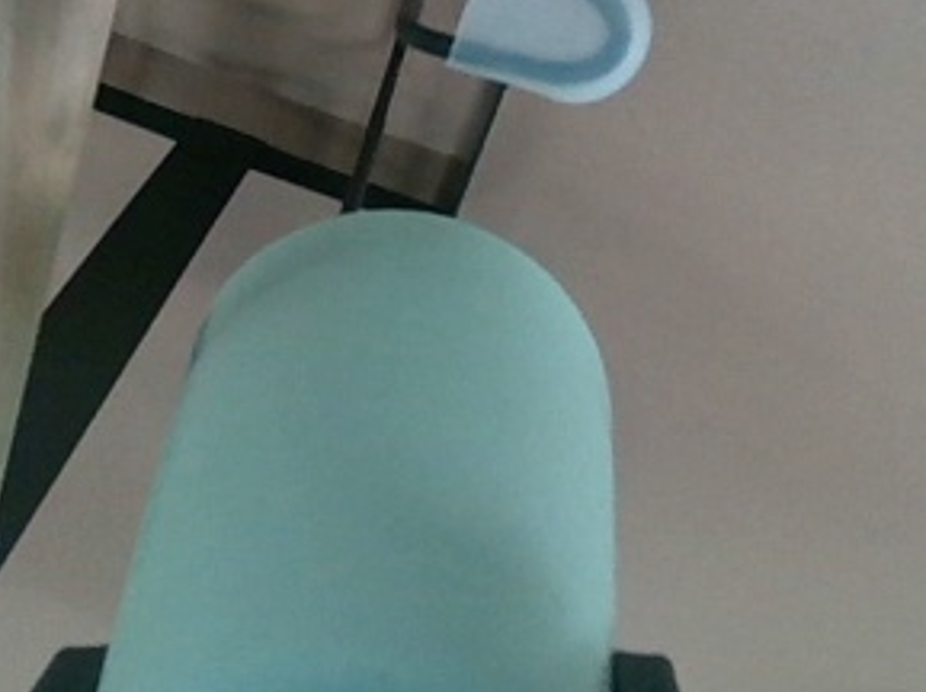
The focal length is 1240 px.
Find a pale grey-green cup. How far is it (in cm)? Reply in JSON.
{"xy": [363, 607], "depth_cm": 12.8}
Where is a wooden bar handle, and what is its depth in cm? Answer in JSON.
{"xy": [59, 33], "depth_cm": 14.3}
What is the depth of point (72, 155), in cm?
15.5
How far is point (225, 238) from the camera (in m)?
0.35
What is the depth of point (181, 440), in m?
0.17
